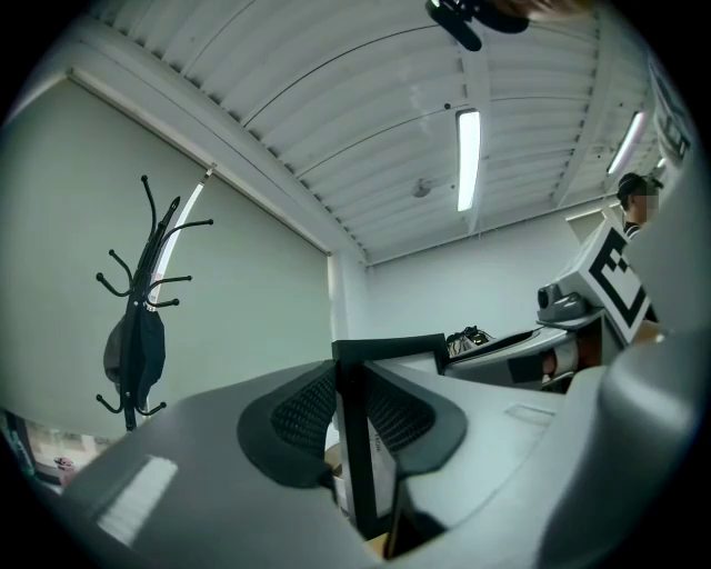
distance camera to the surface at 404,311 ... 276 cm
line length the surface at 332,269 to the surface at 267,347 ... 142 cm
depth to the surface at 231,143 ... 96 cm
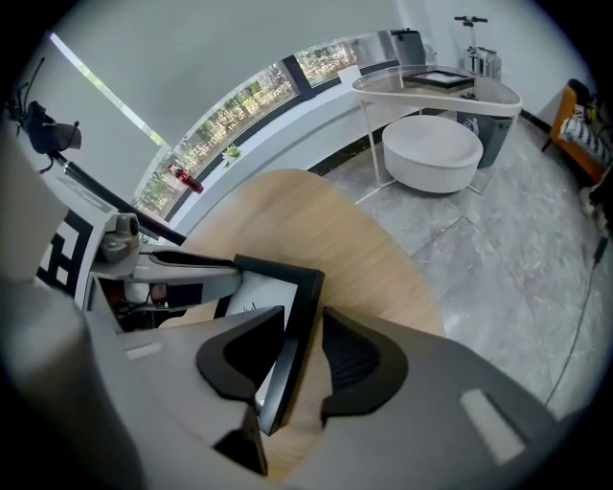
distance camera to the surface at 202,235 ... 29 cm
line length the surface at 265,232 to the surface at 371,163 ... 85 cm
depth to the surface at 228,197 ... 30 cm
